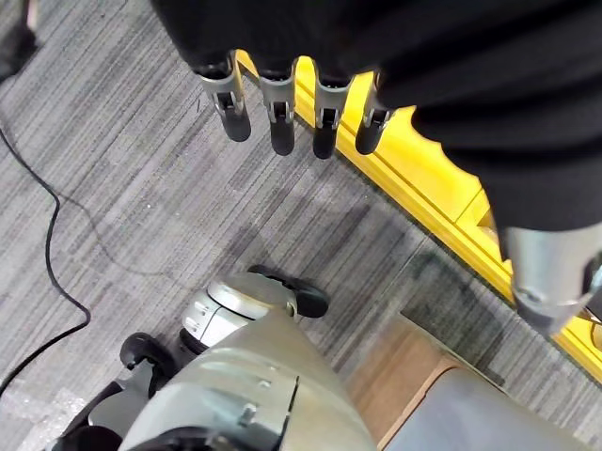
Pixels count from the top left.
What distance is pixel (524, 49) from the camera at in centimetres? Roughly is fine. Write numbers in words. four centimetres
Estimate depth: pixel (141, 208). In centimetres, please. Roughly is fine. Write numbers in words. fifty-nine centimetres
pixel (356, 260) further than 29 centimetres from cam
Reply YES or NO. YES
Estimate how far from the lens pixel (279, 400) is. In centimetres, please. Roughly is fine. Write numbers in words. fifteen centimetres
